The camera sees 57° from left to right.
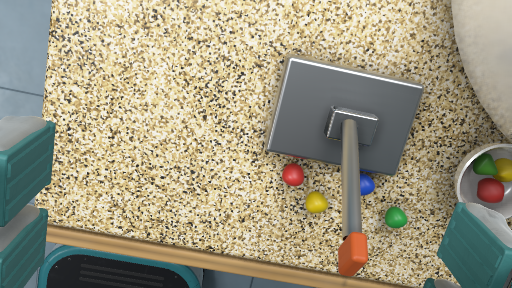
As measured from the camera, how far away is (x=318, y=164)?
0.51 metres

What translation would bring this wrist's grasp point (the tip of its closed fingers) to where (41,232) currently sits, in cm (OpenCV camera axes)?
(-6.0, -0.1, -0.8)

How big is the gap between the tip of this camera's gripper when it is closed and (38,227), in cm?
6.1

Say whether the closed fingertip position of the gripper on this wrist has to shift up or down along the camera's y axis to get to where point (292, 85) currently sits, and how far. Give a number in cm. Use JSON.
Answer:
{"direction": "up", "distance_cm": 8.4}

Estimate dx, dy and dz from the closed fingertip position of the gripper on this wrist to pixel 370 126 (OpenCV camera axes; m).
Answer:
(0.112, -0.044, 0.306)

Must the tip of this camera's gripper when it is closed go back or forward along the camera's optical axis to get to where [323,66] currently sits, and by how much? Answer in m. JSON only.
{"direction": "forward", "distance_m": 0.305}

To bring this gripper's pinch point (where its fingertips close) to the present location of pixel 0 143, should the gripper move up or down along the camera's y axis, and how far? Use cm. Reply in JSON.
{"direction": "up", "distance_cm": 2.7}

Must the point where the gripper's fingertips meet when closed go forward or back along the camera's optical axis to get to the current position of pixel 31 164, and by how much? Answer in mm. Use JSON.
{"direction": "back", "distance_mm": 25}

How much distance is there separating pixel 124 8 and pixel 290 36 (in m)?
0.16

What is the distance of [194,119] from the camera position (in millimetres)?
486

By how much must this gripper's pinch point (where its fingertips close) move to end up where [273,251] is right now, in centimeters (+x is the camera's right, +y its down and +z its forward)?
(2.2, 9.5, 39.0)

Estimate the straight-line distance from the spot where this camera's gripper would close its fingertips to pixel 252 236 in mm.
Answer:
391

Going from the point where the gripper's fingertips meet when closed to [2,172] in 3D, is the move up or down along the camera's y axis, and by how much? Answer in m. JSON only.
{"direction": "up", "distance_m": 0.021}

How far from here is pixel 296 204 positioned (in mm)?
520

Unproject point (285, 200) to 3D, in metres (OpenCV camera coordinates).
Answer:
(0.032, 0.062, 0.518)

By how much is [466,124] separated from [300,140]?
18.0cm

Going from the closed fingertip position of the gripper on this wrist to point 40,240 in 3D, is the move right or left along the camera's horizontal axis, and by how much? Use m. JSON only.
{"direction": "left", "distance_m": 0.061}

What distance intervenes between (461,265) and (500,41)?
11.85 inches

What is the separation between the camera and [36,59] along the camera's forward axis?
4.403ft

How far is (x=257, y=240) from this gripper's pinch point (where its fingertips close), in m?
0.39
